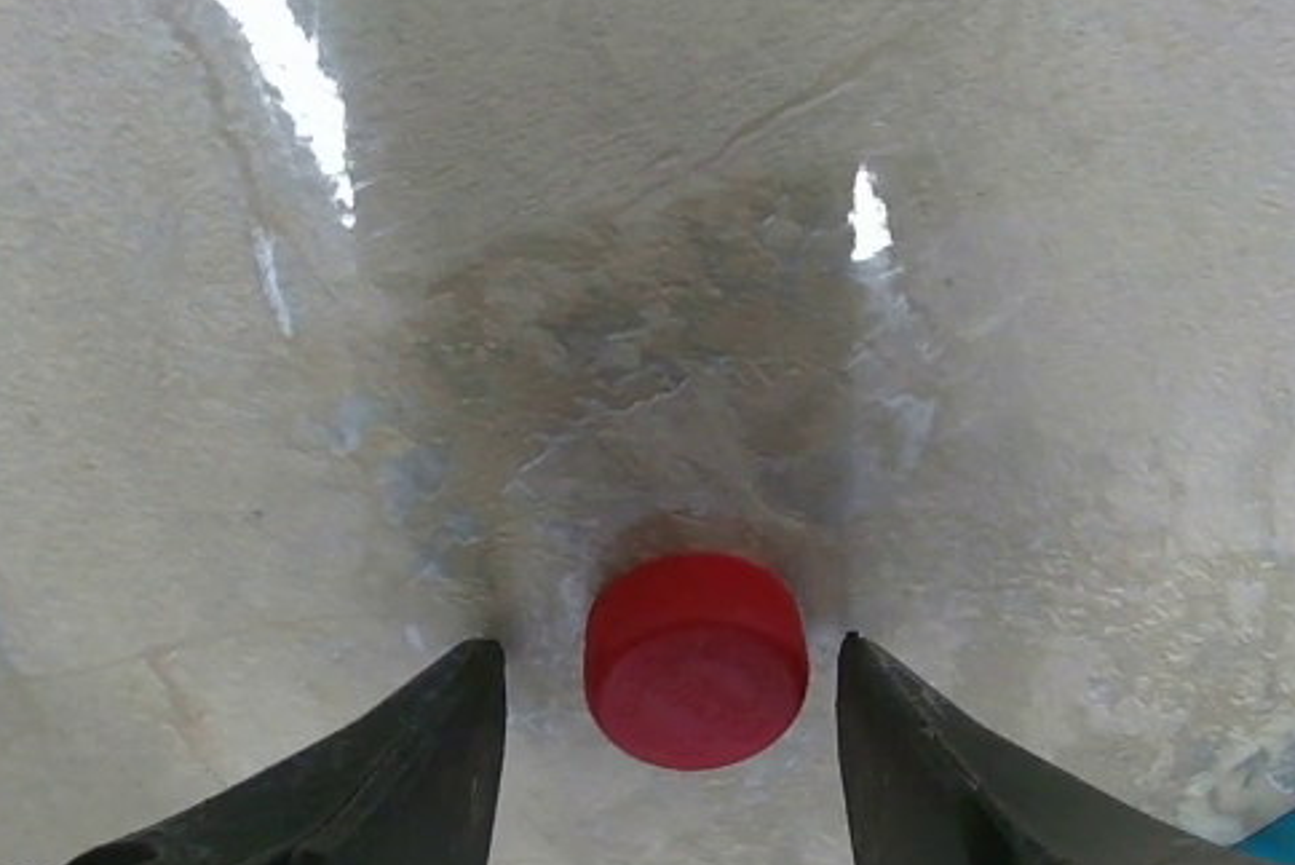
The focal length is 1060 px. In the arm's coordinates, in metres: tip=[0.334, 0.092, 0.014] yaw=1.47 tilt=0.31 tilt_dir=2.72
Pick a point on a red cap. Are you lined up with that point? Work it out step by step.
Red cap: pixel (694, 641)
Spot straight below the gripper: (666, 657)
Gap right in the image ≈ 0.003 m
Gap up in the image ≈ 0.010 m
Image right, in the arm's axes = (cos(yaw), sin(yaw)) = (cos(1.47), sin(1.47)) = (0.101, 0.995)
Image up, in the arm's axes = (-sin(yaw), cos(yaw)) = (-0.995, 0.101)
Move = gap right * image right + gap up * image up = 0.003 * (0.101, 0.995) + 0.010 * (-0.995, 0.101) = (-0.010, 0.004) m
Target = tip + move = (0.334, 0.092) + (-0.010, 0.004) = (0.324, 0.096) m
Length of the move = sqrt((-0.010)^2 + 0.004^2) = 0.011 m
Lined up (within 0.02 m)? 0.011 < 0.02, so yes
